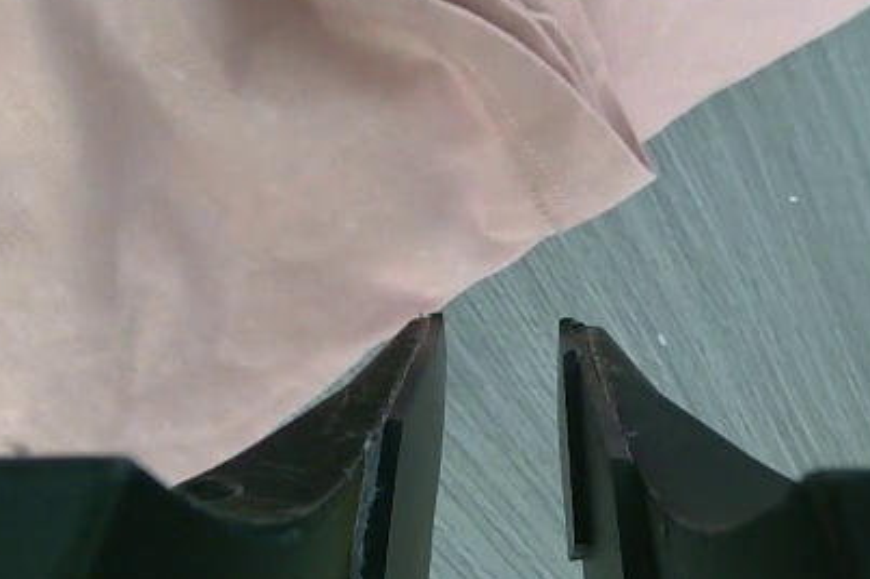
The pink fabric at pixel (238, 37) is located 7.9 cm from the end effector's fingertips.
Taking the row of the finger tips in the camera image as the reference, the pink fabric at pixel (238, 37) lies above it.
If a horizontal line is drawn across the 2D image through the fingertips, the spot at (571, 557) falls below it.
